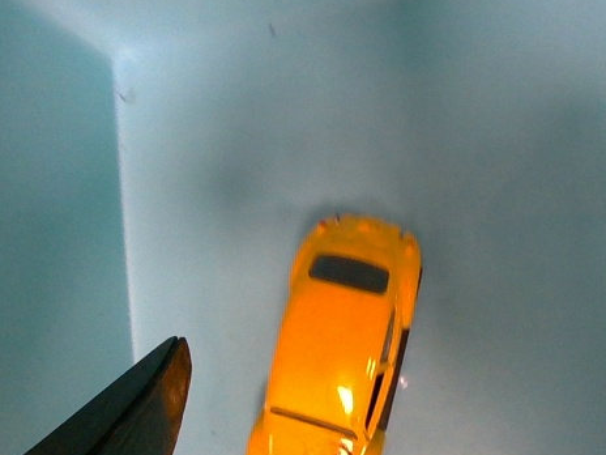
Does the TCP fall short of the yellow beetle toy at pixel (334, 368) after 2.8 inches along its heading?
no
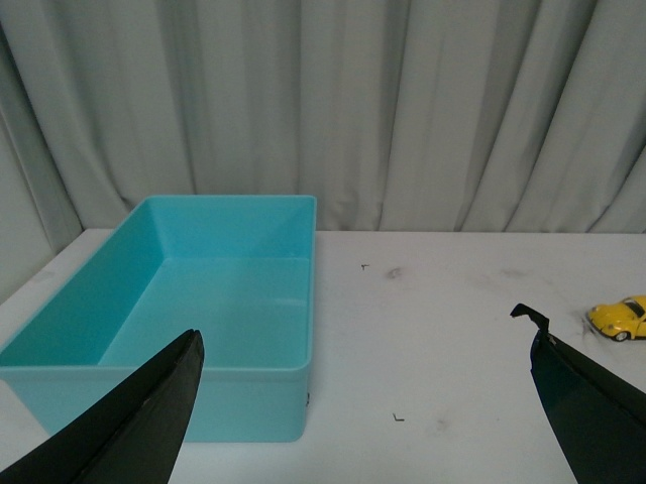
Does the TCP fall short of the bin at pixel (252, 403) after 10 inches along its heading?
no
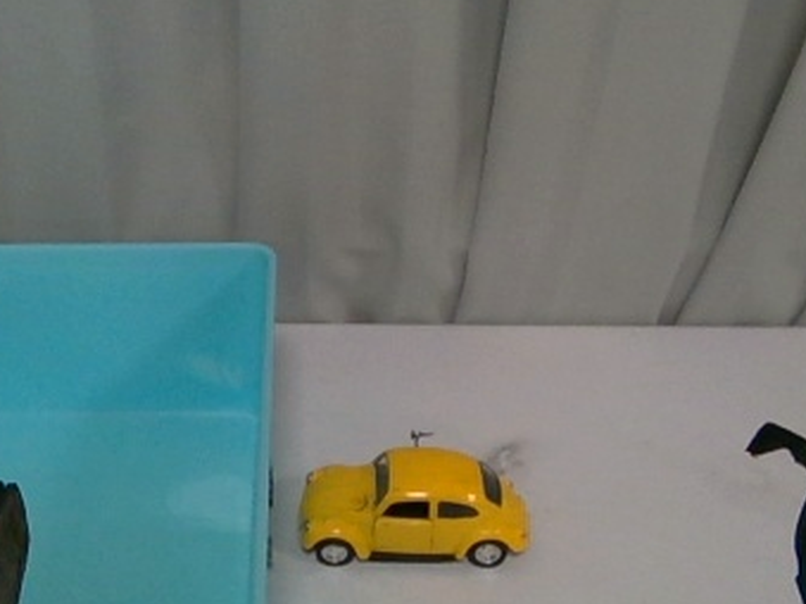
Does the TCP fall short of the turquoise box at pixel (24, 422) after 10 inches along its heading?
yes
